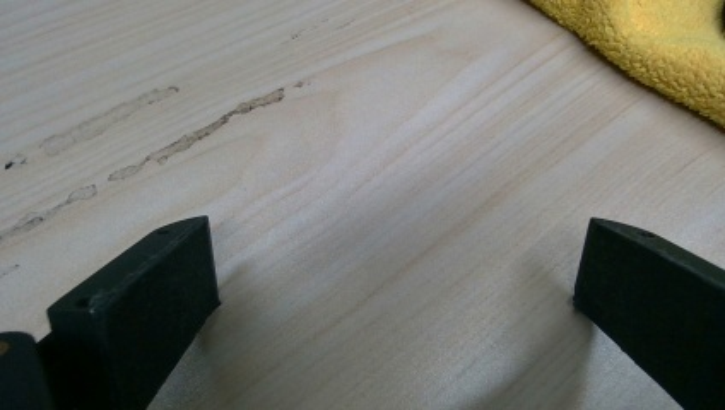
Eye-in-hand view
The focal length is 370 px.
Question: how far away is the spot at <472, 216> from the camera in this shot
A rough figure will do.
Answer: approx. 4 inches

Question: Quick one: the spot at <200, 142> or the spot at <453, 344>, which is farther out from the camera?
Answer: the spot at <200, 142>

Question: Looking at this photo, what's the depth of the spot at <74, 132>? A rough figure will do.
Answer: approx. 5 inches

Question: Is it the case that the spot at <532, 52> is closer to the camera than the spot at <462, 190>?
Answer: nope

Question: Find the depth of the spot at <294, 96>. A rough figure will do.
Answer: approx. 5 inches

